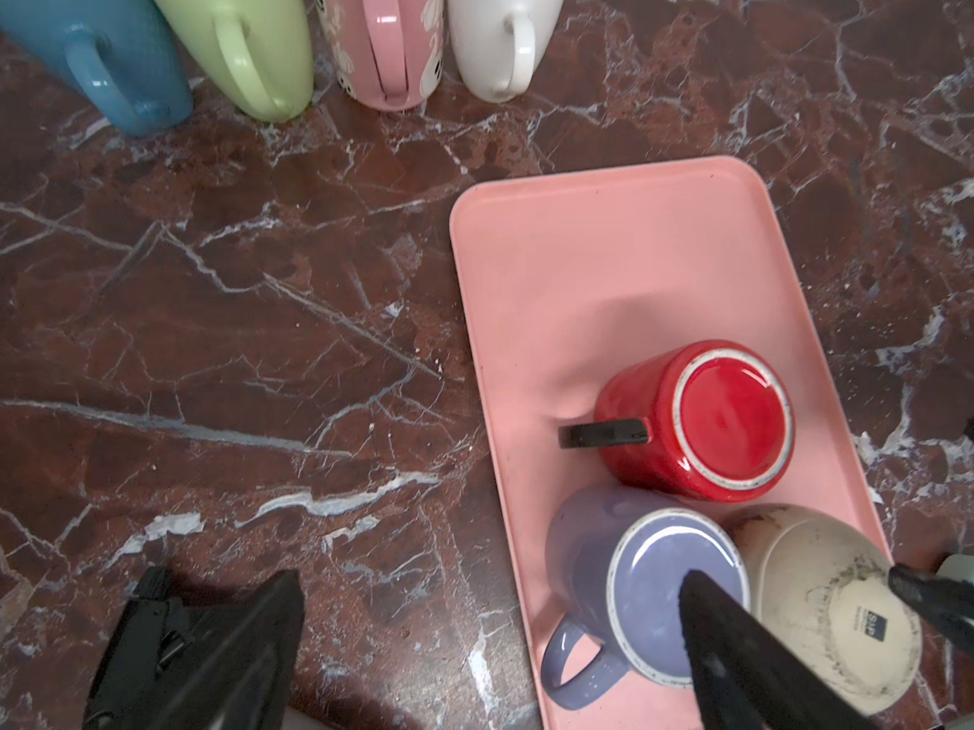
If the white mug at x=499, y=31 were moved to the other side of the red mug at x=690, y=432, which way would it travel in the picture, left or right? Answer: Right
To measure how far the thin looped handle at x=596, y=677 is from the gripper, holding the tape's zero end at the thin looped handle at x=596, y=677, which way would the tape run as seen from the camera, right or left? Answer: Left
